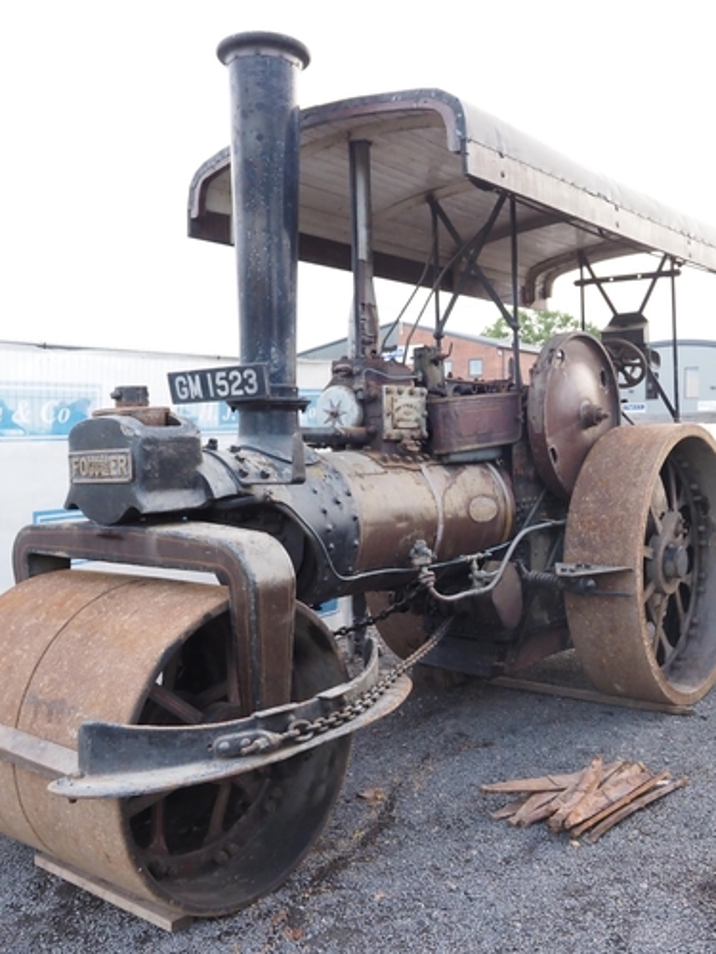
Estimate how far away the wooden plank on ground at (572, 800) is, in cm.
312.7
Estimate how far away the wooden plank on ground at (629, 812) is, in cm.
307.8
